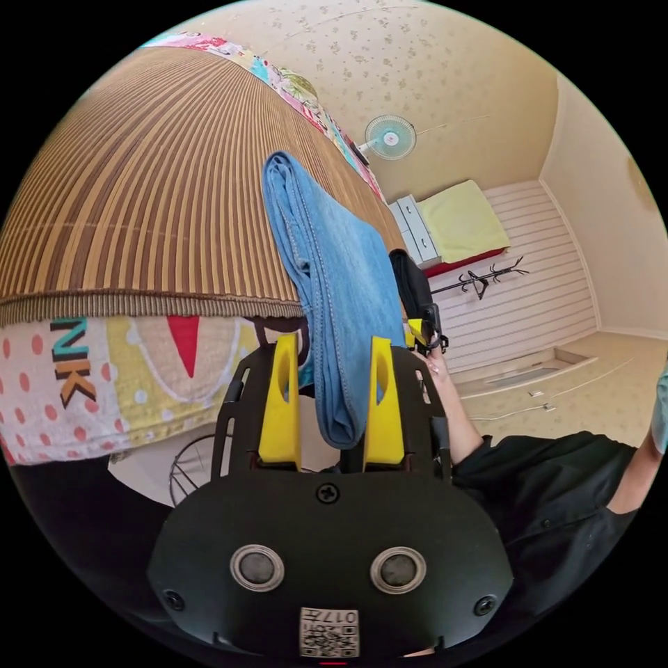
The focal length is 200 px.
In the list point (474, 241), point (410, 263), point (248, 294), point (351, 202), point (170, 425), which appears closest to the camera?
point (170, 425)

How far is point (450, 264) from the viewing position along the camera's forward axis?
2.293 metres

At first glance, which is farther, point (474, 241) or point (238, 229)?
point (474, 241)

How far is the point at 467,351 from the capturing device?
249.2 centimetres

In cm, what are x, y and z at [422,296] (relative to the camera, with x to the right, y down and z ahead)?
(40.5, -21.8, 87.1)

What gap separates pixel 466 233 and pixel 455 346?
1592 mm

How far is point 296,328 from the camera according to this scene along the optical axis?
20.0 centimetres

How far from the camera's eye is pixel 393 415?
0.247 ft

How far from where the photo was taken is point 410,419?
2.89 inches

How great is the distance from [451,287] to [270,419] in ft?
9.502

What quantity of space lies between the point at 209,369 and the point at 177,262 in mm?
84

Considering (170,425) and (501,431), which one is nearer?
(170,425)

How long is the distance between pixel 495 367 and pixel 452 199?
2.405 m

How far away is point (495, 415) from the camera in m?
1.264

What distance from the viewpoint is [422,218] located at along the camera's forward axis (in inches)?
82.30

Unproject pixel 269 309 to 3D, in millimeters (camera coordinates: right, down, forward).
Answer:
(-62, -29, 174)

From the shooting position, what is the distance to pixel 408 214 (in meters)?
2.154

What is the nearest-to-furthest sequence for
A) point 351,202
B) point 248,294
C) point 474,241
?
point 248,294, point 351,202, point 474,241

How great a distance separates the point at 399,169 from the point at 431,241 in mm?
971

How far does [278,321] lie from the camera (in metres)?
0.183

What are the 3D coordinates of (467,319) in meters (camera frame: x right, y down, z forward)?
(1.868, -0.316, 2.427)

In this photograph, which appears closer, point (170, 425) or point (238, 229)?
point (170, 425)

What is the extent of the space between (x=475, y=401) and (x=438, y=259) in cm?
175.2
